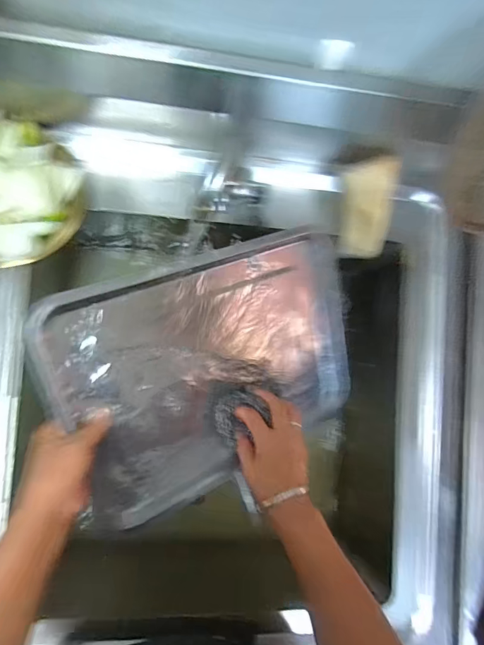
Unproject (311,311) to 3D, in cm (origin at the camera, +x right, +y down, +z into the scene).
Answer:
(9.8, -1.5, 57.2)

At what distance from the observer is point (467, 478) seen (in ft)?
1.782

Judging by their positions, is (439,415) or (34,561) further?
(439,415)

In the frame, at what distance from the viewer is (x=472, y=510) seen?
0.539 metres

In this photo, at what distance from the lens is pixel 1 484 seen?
1.564ft

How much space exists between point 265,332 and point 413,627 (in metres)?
0.442

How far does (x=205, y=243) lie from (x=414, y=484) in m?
0.427

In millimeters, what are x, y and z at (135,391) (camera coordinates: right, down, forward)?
(-122, 78, 456)

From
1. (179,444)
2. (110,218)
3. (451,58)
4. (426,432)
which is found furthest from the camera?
(110,218)

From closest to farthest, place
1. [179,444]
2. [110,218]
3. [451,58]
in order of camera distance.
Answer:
[451,58] → [179,444] → [110,218]

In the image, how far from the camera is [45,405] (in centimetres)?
40.0

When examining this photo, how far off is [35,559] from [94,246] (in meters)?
0.489

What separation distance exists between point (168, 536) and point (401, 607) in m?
0.407

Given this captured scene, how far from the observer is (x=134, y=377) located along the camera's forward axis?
45.5 centimetres

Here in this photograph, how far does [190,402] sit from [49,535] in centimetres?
20.1

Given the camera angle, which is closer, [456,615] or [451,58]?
[451,58]

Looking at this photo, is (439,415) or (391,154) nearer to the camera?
(391,154)

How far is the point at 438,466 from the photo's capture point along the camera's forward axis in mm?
551

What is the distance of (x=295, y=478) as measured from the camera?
1.504 ft

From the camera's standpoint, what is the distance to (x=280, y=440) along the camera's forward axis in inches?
18.72

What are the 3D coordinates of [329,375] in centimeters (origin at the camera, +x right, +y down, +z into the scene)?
(13.3, 8.0, 61.3)

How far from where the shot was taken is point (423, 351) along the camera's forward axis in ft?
1.867

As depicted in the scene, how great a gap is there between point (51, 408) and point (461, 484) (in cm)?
52.4
